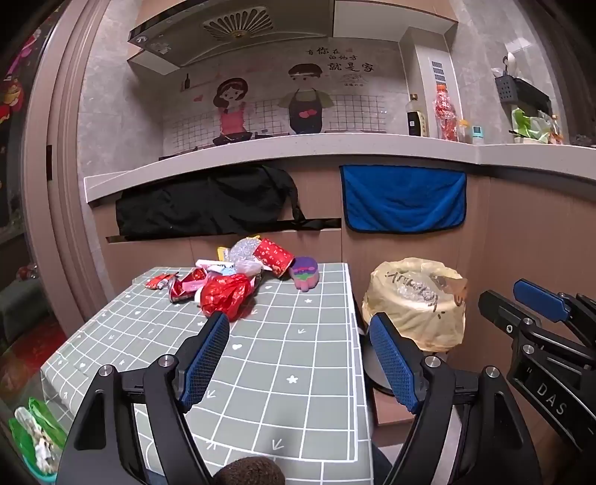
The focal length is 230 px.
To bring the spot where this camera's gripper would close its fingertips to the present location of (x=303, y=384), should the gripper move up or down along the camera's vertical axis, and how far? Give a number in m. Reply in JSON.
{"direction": "down", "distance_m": 0.133}

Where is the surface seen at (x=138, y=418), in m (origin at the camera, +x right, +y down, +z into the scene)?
(-0.201, 0.207, 0.174)

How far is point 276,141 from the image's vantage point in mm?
492

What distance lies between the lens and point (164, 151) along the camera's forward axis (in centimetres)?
108.3

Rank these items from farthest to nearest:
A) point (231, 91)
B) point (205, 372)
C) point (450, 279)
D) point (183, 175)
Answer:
1. point (231, 91)
2. point (183, 175)
3. point (450, 279)
4. point (205, 372)

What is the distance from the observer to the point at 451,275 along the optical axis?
1.510 ft

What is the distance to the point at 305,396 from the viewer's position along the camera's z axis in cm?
23.8

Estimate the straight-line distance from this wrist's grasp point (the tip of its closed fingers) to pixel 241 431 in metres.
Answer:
0.183

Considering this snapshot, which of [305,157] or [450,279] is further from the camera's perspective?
[305,157]

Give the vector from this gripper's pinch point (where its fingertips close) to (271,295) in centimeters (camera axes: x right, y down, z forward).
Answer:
(-5.8, 5.6, 34.6)

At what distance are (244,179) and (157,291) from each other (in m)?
0.368

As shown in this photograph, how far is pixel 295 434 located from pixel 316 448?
0.029 metres

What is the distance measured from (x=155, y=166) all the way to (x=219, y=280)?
0.423 meters

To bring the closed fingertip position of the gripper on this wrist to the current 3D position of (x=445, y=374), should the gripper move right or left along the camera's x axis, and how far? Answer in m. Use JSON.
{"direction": "right", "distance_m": 0.054}

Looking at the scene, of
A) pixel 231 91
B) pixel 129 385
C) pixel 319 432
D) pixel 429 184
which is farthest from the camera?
pixel 231 91

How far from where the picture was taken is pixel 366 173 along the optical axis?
0.511 metres

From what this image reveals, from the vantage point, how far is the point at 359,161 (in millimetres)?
510

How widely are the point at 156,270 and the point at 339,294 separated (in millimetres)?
566

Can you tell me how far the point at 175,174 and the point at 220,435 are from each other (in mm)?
606

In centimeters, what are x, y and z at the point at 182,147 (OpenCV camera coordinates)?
(-65.2, -58.8, 107.1)

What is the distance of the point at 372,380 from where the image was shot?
506 millimetres

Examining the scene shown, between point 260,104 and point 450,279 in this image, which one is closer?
point 450,279

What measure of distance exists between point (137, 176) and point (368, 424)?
79.8cm

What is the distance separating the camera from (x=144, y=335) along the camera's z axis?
340 mm

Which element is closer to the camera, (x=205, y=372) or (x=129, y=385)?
(x=129, y=385)

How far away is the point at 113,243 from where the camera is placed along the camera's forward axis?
674 mm

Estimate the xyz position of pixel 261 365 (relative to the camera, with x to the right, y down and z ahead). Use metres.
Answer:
(-0.052, 0.158, 0.291)
